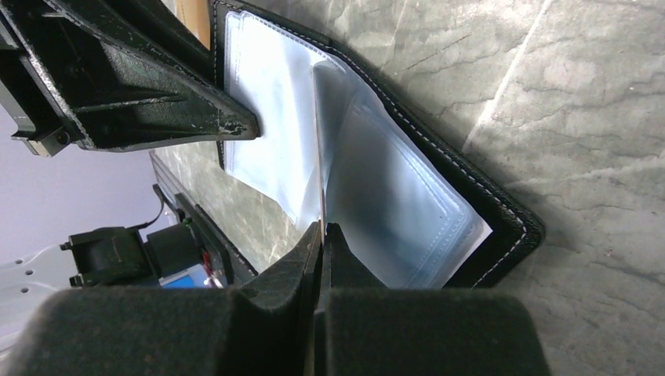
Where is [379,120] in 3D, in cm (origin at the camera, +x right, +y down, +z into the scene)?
(1.4, -2.3, 12.1)

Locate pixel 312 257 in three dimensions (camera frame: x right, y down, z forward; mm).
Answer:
(-8, 21, 100)

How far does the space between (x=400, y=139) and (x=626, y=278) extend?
0.229 ft

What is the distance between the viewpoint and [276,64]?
14.2 cm

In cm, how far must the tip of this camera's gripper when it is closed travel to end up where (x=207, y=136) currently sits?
7.4

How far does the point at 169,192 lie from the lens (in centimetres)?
60.2

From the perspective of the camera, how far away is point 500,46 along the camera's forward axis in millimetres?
86

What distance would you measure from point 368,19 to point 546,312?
11.0 cm

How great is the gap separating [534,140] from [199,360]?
0.09 metres

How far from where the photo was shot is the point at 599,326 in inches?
3.44

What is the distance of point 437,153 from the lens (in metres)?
0.10

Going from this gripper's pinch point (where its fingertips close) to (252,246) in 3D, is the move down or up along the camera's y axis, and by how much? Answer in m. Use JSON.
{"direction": "down", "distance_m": 0.037}

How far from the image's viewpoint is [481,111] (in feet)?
0.31

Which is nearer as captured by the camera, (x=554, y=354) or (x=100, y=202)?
(x=554, y=354)

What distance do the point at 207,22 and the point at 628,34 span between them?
8.83 inches

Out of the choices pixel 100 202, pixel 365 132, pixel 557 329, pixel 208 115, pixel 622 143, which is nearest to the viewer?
pixel 622 143

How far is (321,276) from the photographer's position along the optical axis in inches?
3.46

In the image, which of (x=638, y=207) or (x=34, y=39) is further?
(x=34, y=39)

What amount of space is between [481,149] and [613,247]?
4.0cm

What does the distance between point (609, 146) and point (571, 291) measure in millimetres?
41

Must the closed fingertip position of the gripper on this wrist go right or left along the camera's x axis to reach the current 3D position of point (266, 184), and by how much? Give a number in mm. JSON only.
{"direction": "left", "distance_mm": 34}

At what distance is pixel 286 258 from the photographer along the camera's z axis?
0.327ft

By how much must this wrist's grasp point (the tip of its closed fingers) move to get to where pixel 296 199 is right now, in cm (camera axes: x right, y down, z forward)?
(-1.6, -1.2, 2.1)

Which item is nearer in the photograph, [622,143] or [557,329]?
[622,143]

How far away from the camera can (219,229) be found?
0.41 m

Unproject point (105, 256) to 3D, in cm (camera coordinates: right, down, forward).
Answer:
(-26.4, 7.9, 38.1)

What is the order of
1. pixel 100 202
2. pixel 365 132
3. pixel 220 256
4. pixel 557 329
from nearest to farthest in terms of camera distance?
pixel 557 329 < pixel 365 132 < pixel 220 256 < pixel 100 202
